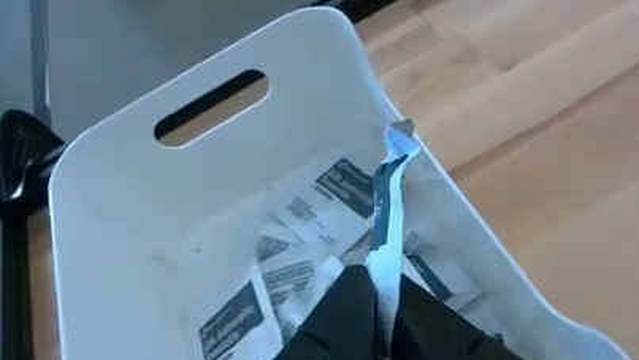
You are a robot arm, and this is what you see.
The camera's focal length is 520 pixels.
Query: please estimate depth for pixel 18,313
[1] 28 cm [2] 44 cm
Result: 1
Query: I want to know how far the white tray seen at 140,149 is from the camera.
[1] 23 cm [2] 16 cm
Result: 1
Query: Estimate how far pixel 297,24 lies from pixel 585,54 in the physical scene.
[1] 26 cm [2] 15 cm
Result: 2
Query: For this image, determine the depth of pixel 525,83.
[1] 13 cm [2] 107 cm [3] 26 cm [4] 53 cm
Result: 3
